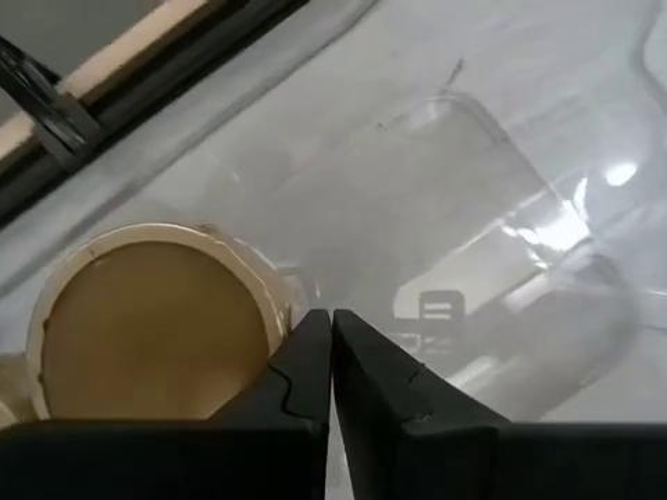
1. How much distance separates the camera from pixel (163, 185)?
Roughly 21.3 centimeters.
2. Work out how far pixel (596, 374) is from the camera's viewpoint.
I'd say 20.5 centimeters.
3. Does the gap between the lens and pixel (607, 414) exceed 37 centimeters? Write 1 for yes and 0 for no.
0
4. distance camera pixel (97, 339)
Looks like 9.8 centimeters.
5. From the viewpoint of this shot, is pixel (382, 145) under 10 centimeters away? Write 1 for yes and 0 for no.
0
